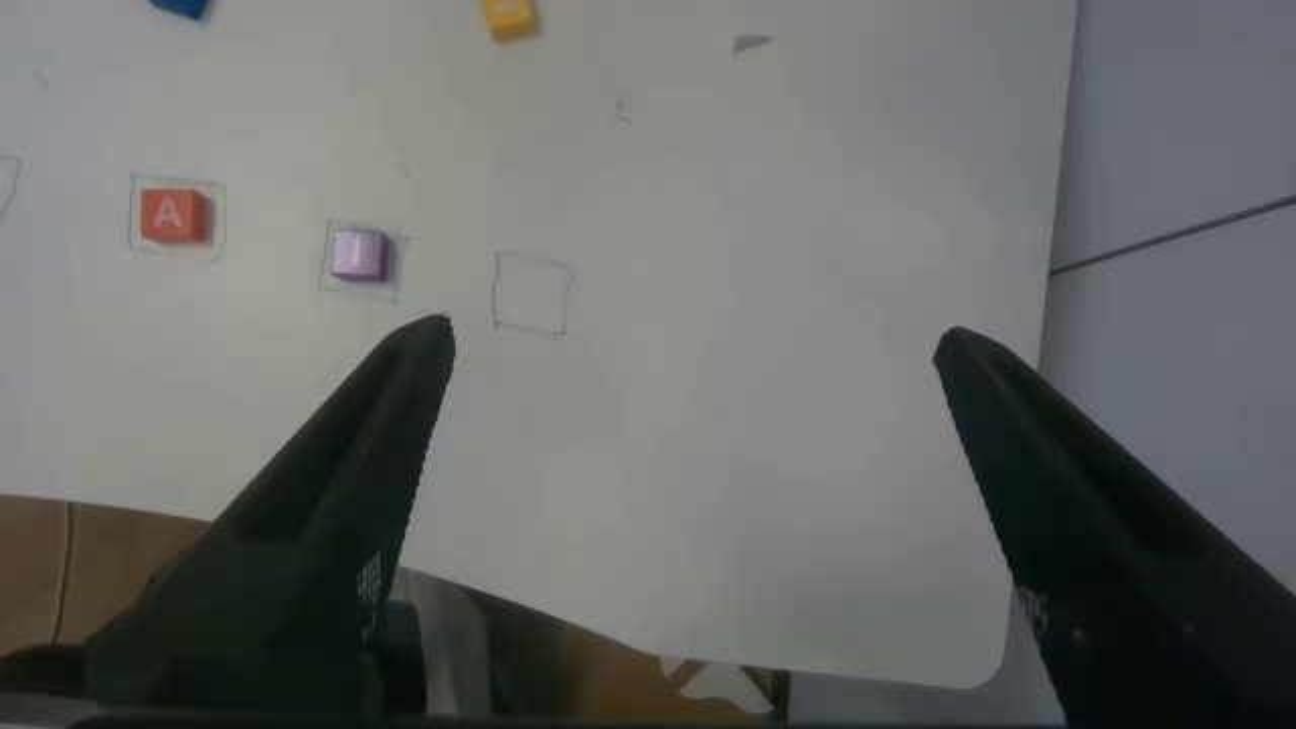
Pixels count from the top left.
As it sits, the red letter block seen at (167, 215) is 1.6 cm tall.
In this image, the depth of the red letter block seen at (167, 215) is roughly 39.8 cm.
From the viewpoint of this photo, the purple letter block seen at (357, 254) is 41.0 cm away.
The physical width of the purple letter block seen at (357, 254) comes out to 3.2 cm.
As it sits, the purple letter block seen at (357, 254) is 1.6 cm tall.
